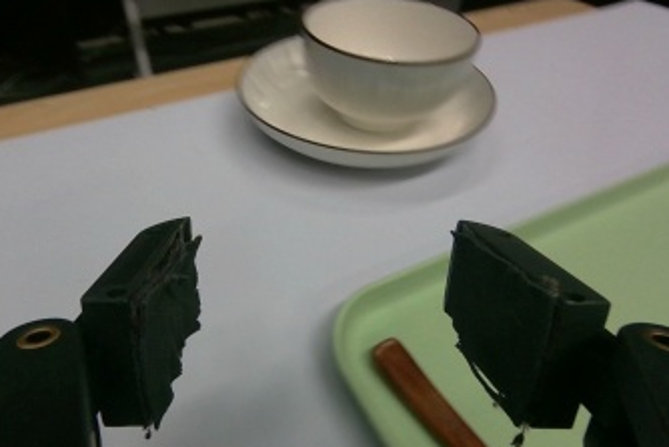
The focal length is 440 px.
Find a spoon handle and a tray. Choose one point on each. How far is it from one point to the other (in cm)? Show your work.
Spoon handle: pixel (431, 407), depth ≈ 17.2 cm
Tray: pixel (639, 247), depth ≈ 24.1 cm
Offset across the image ≈ 15.3 cm
Depth offset = 24.1 − 17.2 = 6.9 cm
Total distance = √(offset across the image² + depth offset²) = √(15.3² + 6.9²) = 16.8 cm
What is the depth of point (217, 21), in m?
2.098
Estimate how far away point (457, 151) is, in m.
0.308
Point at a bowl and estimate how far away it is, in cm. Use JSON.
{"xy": [389, 47], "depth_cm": 32.0}
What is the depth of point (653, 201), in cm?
26.7
